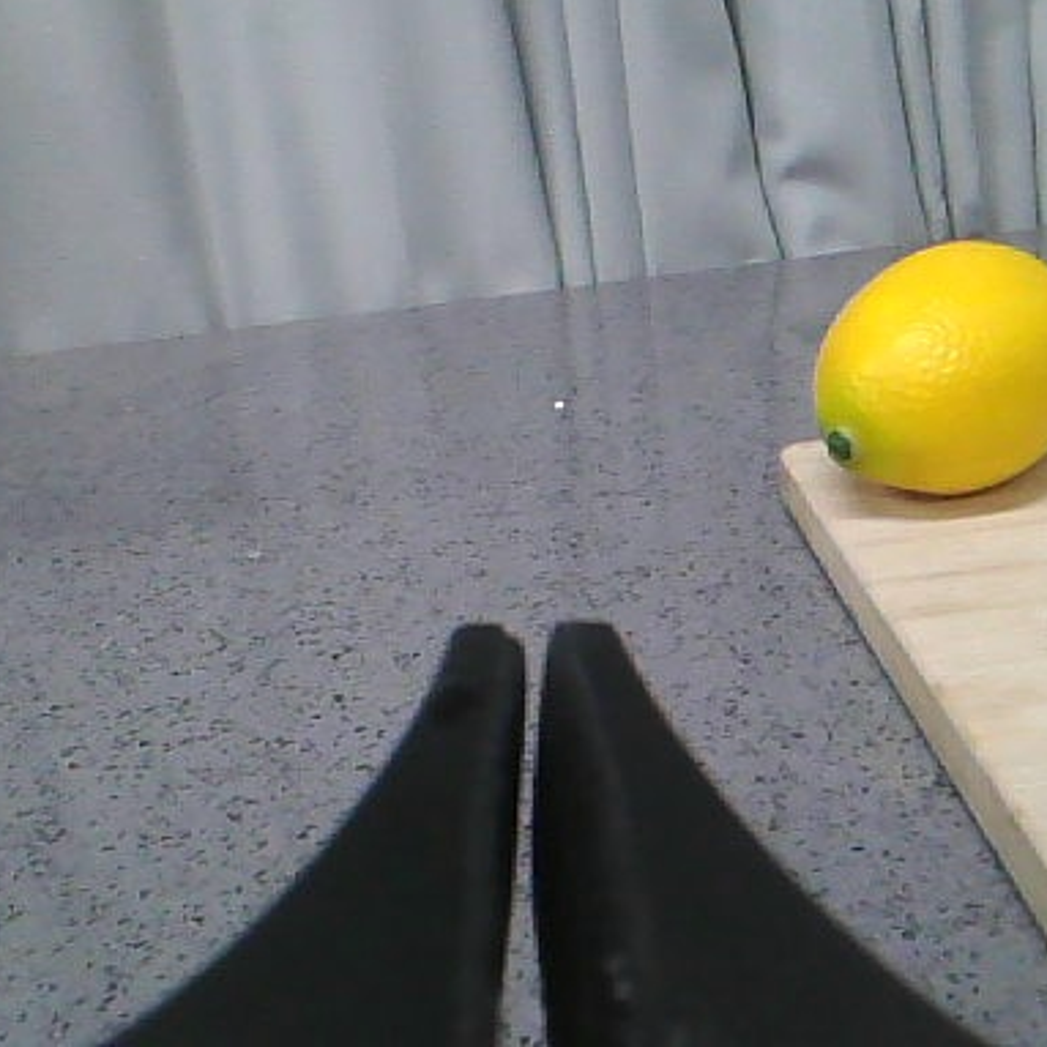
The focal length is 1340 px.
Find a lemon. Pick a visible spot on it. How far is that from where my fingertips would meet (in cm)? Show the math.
Where the fingertips would meet: pixel (530, 719), depth ≈ 11.6 cm
Lemon: pixel (958, 364), depth ≈ 35.2 cm
Ahead = object depth - fingertip depth = 35.2 - 11.6 = 23.6 cm
Right of the fingertips ≈ 11.1 cm
Down from the fingertips ≈ -2.6 cm
Total distance = √(ahead² + right² + down²) = √(23.6² + 11.1² + (-2.6)²) = 26.2 cm
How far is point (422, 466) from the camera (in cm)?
50.4
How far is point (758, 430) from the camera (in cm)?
50.0
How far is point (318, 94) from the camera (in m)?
0.715
